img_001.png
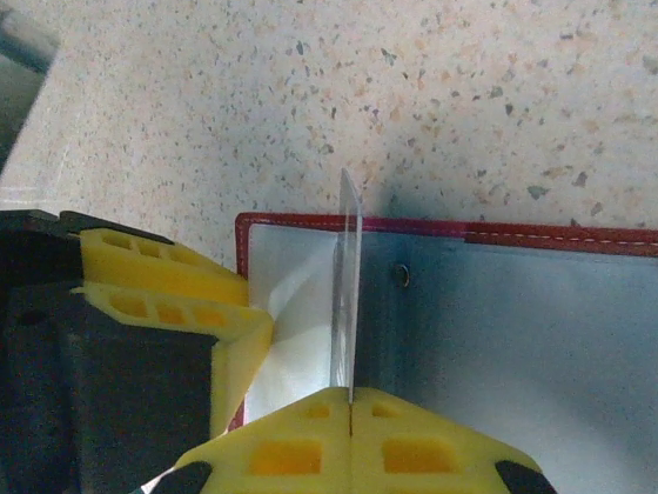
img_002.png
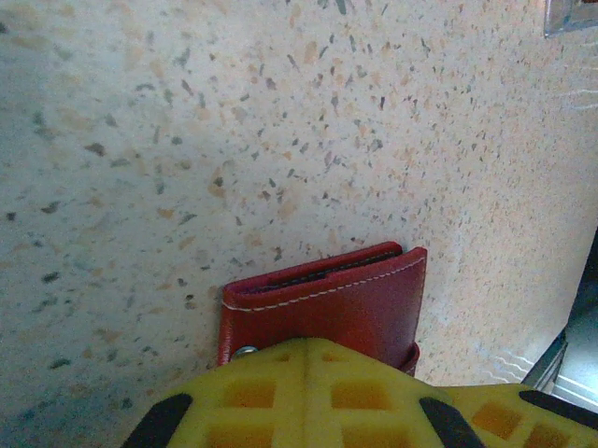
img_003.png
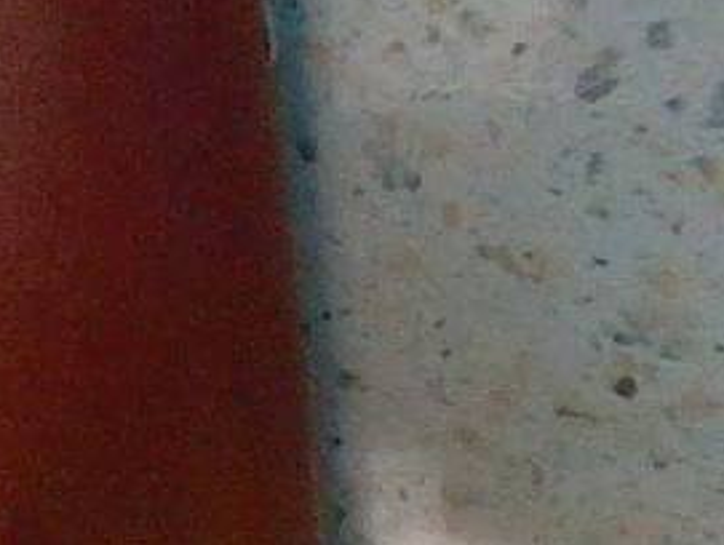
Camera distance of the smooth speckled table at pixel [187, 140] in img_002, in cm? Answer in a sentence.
The distance from the camera to the smooth speckled table at pixel [187, 140] in img_002 is 6.7 cm.
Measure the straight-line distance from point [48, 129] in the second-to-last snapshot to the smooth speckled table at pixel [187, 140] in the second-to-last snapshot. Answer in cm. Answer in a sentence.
The vector from point [48, 129] in the second-to-last snapshot to the smooth speckled table at pixel [187, 140] in the second-to-last snapshot has a length of 2.2 cm.
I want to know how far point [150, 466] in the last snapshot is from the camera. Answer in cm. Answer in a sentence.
The range from the camera to point [150, 466] in the last snapshot is 8.9 cm.
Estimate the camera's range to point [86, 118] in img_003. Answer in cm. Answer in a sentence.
As far as I can tell, point [86, 118] in img_003 is 7.9 cm from the camera.
